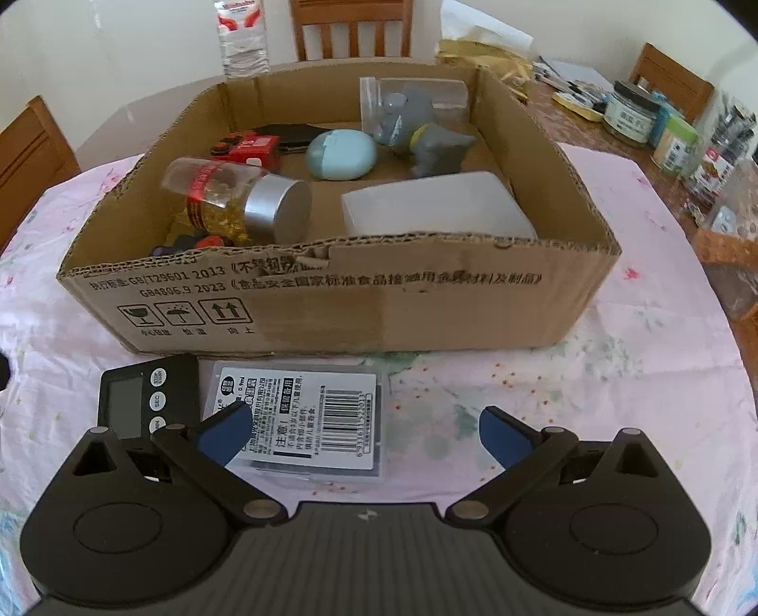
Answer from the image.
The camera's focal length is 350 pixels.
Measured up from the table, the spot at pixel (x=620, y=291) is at 0.0 centimetres.
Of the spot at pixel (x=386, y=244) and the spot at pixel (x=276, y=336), the spot at pixel (x=386, y=244) is higher.
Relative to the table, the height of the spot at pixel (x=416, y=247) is 7.7 centimetres.
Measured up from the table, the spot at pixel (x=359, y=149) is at 3.3 centimetres.
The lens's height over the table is 15.8 centimetres.
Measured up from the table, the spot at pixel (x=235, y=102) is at 4.6 centimetres.
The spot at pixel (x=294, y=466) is 0.0 centimetres above the table.
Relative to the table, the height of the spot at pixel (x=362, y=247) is 7.8 centimetres.
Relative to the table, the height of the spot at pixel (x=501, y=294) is 5.3 centimetres.
